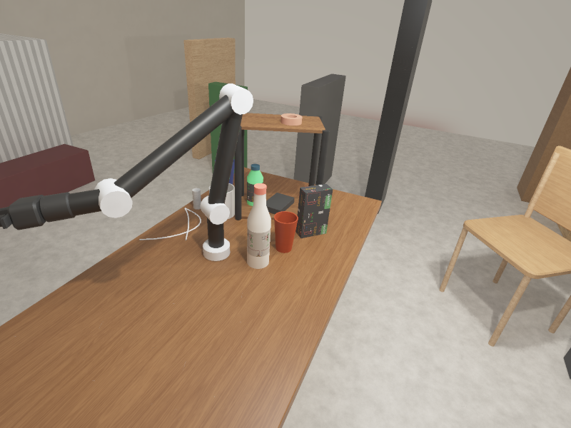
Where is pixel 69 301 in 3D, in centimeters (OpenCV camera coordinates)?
(-48.9, 19.8, 78.2)

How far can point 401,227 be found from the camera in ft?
8.41

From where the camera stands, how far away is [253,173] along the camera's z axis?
114.7cm

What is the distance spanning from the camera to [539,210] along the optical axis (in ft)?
5.84

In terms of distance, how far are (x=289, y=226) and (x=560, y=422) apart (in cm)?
139.6

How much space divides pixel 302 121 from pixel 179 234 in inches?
19.94

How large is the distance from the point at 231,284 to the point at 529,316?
179.2 cm

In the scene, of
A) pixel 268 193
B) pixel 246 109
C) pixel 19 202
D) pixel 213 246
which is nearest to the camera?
pixel 19 202

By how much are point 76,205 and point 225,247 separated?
1.286 ft

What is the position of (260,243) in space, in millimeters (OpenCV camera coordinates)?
(-65, 76, 881)

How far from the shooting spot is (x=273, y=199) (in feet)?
3.95

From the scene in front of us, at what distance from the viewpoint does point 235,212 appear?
1.12 meters

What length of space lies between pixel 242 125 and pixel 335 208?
0.46m

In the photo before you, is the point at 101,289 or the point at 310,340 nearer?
the point at 310,340

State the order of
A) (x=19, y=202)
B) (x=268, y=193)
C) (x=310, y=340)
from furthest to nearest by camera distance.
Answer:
(x=268, y=193) → (x=310, y=340) → (x=19, y=202)

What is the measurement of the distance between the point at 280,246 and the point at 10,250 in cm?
194.5

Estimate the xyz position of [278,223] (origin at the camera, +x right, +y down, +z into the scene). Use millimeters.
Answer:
(-18, 26, 936)

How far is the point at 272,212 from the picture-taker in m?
1.16

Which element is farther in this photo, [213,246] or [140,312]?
[213,246]

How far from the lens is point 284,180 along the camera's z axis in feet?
4.65

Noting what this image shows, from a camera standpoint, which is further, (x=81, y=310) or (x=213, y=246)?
(x=213, y=246)

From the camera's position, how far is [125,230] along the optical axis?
7.558 feet

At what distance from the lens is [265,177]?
143.1cm
